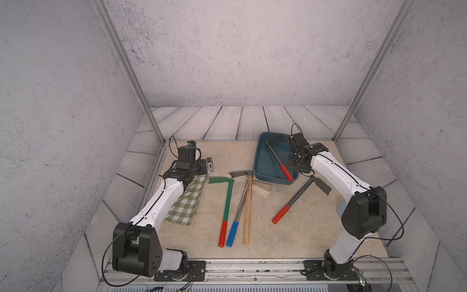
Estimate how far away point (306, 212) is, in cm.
91.6
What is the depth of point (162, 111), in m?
1.097
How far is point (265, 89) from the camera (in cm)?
100.4
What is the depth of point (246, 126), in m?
1.192
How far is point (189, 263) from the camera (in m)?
0.761
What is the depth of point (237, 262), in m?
0.780
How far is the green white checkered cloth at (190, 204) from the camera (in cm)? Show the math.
Physical size ≈ 23.6 cm
Opposite edges: (175, 223), (205, 184)
Size in pixels = √((205 - 175)² + (223 - 184)²) = 49 px
Focal length ≈ 180 px
Distance from the camera = focal length × physical size / size in pixels = 180 × 23.6 / 49 = 86.7 cm
